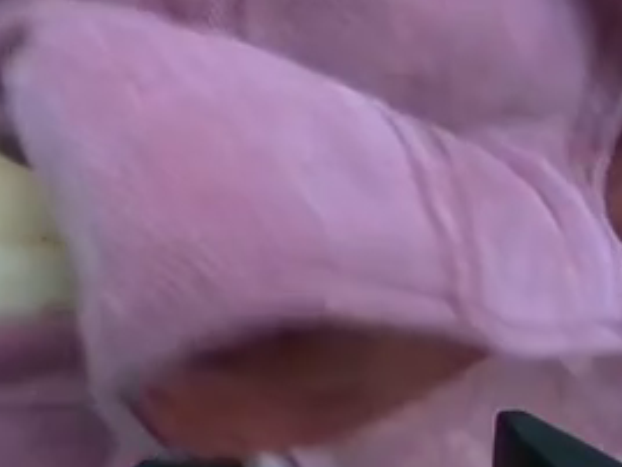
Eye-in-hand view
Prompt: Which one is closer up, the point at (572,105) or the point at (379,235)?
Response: The point at (379,235)

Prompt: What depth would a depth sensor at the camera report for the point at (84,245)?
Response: Around 0.069 m

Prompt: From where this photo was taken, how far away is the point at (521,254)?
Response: Around 0.103 m

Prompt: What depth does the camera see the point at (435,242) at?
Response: Around 0.086 m

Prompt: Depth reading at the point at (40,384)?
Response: Around 0.138 m

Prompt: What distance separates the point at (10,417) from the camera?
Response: Around 0.139 m

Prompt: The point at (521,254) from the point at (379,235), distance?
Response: Around 0.032 m

